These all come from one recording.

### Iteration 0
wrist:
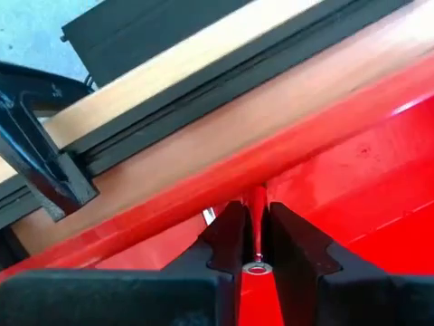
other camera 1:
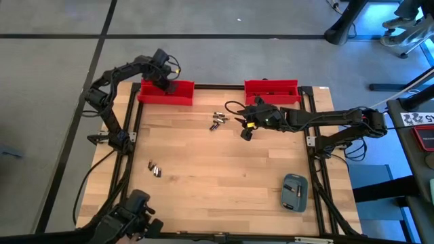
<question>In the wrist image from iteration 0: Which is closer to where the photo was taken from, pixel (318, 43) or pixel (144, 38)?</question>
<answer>Of pixel (318, 43) and pixel (144, 38), the shallower in depth is pixel (318, 43).</answer>

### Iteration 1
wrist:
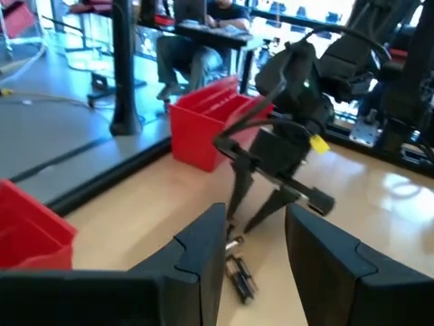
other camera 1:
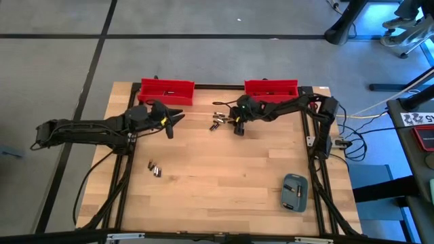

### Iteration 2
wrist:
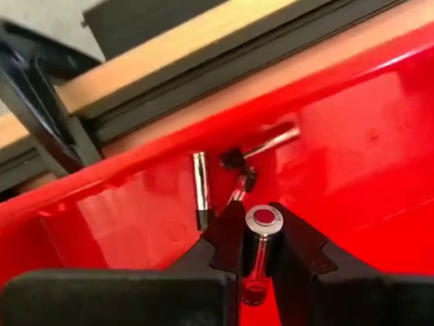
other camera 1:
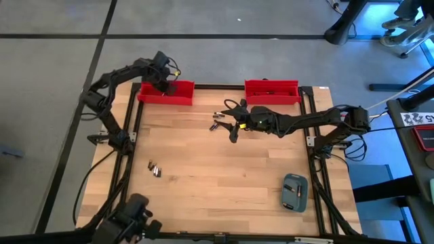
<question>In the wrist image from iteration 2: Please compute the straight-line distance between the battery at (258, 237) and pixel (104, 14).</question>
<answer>Measured point to point, the battery at (258, 237) and pixel (104, 14) are 578 millimeters apart.</answer>
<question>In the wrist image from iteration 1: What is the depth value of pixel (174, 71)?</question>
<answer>Seen from the camera, pixel (174, 71) lies at a depth of 2689 millimeters.</answer>
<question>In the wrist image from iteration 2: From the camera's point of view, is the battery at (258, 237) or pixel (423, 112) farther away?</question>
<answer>Between pixel (423, 112) and the battery at (258, 237), the one lying at greater depth is pixel (423, 112).</answer>
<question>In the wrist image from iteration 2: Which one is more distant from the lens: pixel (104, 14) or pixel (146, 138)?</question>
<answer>Of pixel (104, 14) and pixel (146, 138), the more distant from the viewpoint is pixel (104, 14).</answer>
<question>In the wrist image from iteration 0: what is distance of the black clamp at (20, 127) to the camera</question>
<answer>Seen from the camera, the black clamp at (20, 127) lies at a depth of 133 millimeters.</answer>
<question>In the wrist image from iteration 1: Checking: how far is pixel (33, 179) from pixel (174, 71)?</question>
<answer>The real-world distance between pixel (33, 179) and pixel (174, 71) is approximately 1513 millimeters.</answer>
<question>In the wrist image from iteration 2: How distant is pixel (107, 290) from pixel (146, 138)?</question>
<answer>The vector from pixel (146, 138) to pixel (107, 290) has a length of 126 millimeters.</answer>
